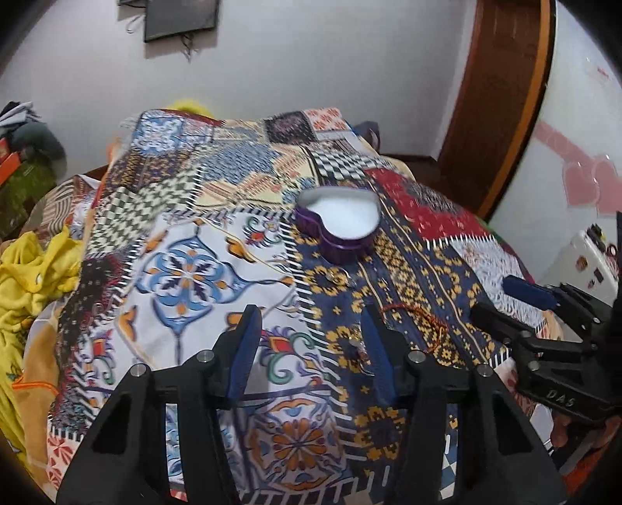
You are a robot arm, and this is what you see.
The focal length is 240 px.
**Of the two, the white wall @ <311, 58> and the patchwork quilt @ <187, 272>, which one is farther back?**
The white wall.

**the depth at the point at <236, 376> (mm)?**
73mm.

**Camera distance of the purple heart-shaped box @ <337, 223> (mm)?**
250mm.

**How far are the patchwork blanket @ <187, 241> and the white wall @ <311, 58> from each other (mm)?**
1438mm.

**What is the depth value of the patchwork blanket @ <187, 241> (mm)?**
210mm.

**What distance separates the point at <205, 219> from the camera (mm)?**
255mm.

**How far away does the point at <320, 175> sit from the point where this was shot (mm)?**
346mm.

